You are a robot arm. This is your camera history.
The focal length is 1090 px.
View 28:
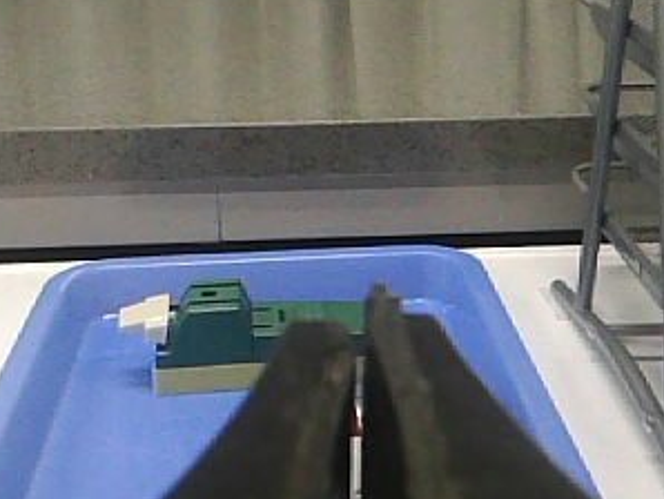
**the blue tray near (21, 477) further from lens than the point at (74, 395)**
No.

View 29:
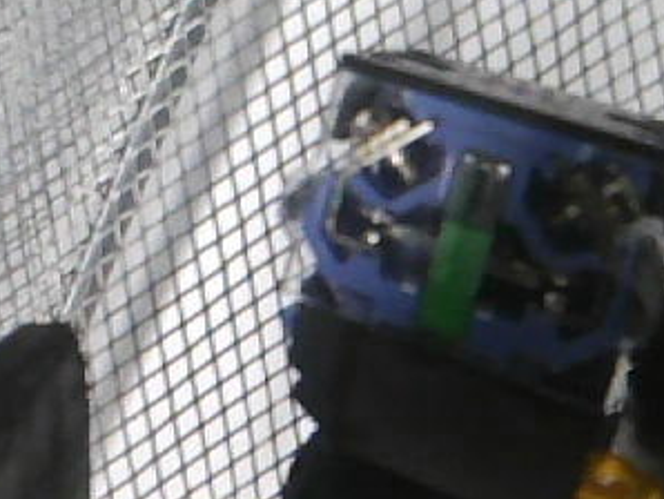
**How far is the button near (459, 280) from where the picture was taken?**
10.5cm.

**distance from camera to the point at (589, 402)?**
10.4cm.

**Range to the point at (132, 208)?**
25.5cm.

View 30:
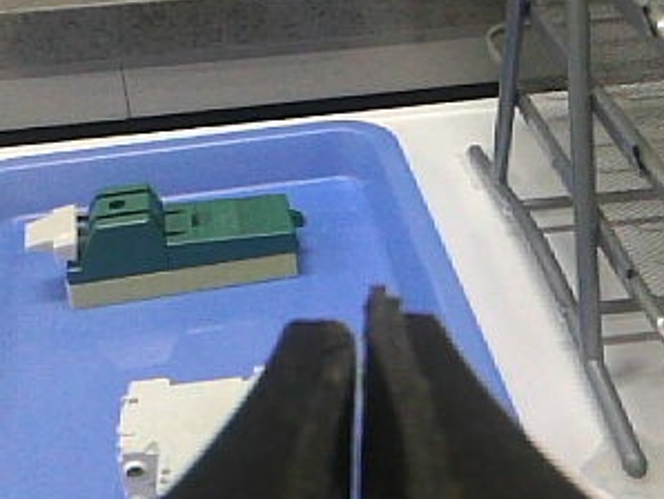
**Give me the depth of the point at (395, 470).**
9.4cm.

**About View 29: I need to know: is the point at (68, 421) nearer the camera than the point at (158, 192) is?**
Yes.

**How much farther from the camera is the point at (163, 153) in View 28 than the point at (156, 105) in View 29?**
50.3cm.

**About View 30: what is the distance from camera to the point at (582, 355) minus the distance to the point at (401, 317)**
38.3cm.

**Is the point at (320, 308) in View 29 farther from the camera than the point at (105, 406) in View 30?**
No.

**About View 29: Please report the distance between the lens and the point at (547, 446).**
10.2cm.

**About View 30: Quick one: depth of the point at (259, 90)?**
74.9cm.

